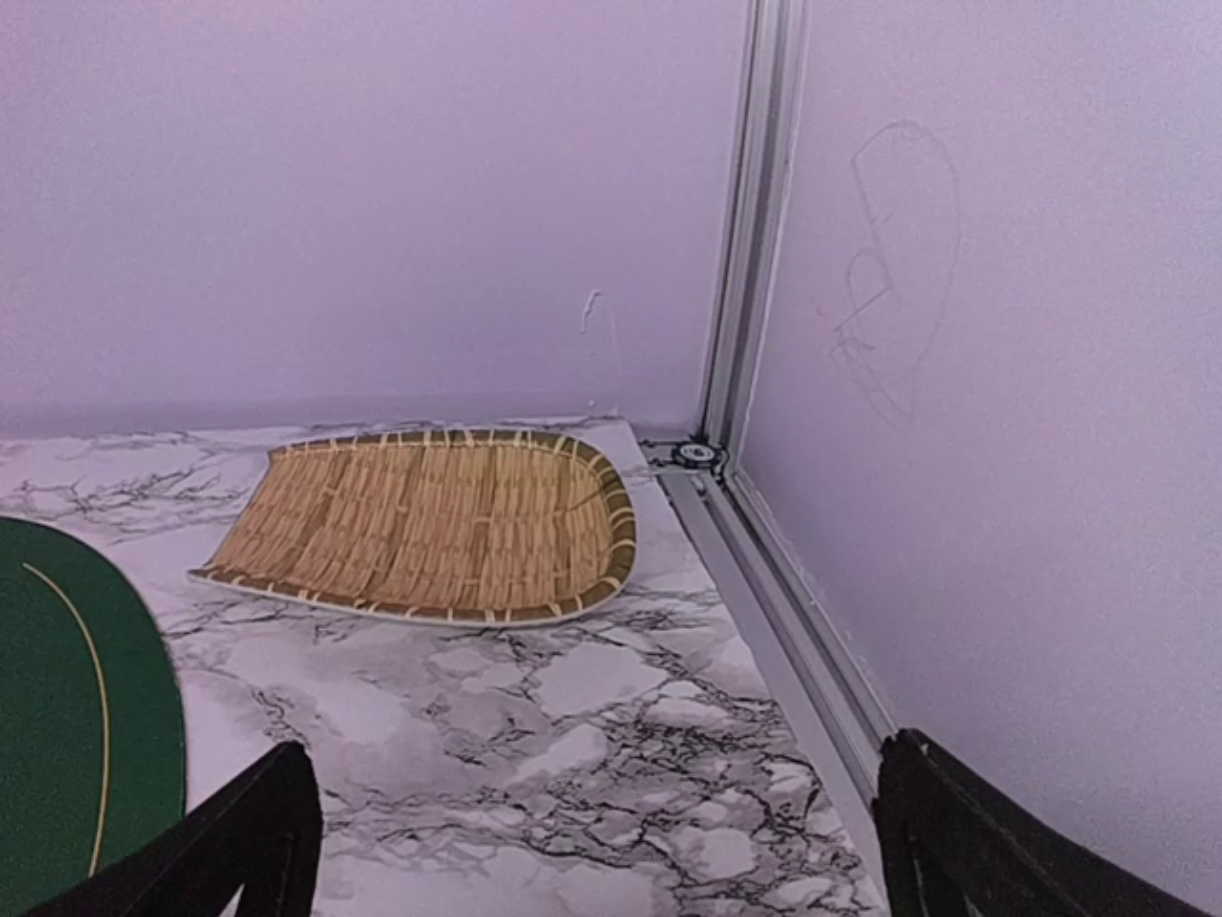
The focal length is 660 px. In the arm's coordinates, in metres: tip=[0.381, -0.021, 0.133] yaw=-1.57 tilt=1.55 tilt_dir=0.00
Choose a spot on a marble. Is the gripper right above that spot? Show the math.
Marble: pixel (600, 765)
Spot straight below the gripper: below the picture
Gap right in the picture: about 0.011 m
Gap up in the picture: about 0.094 m
Picture right, in the arm's axes = (cos(yaw), sin(yaw)) = (cos(-1.57), sin(-1.57)) = (0.001, -1.000)
Picture up, in the arm's axes = (-sin(yaw), cos(yaw)) = (1.000, 0.001)
Move = gap right * picture right + gap up * picture up = 0.011 * (0.001, -1.000) + 0.094 * (1.000, 0.001) = (0.094, -0.011) m
Goal = tip + move = (0.381, -0.021) + (0.094, -0.011) = (0.475, -0.032) m
Length of the move = sqrt(0.094^2 + (-0.011)^2) = 0.095 m
Lined up (within 0.02 m)? 0.095 >= 0.02, so no
